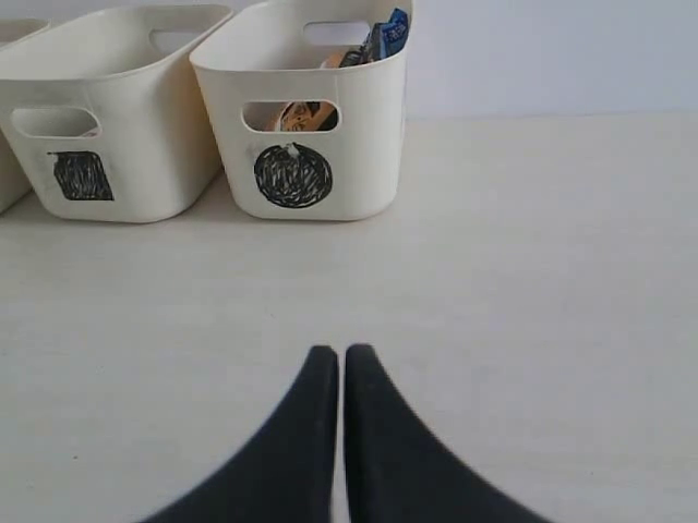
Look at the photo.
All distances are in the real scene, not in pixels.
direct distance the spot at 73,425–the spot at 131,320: 8.9 centimetres
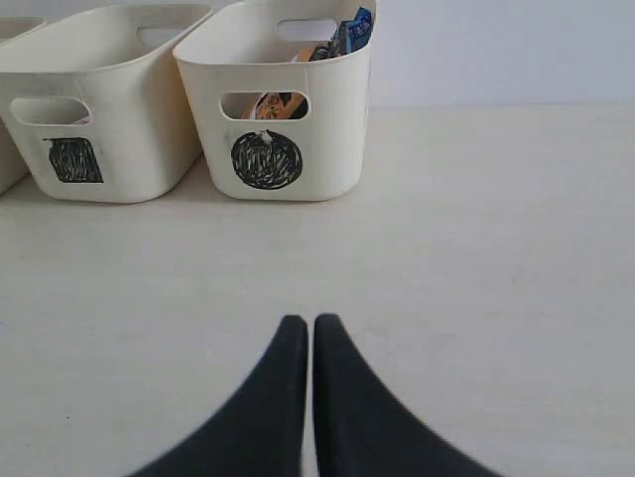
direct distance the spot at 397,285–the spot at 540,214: 16.2 centimetres
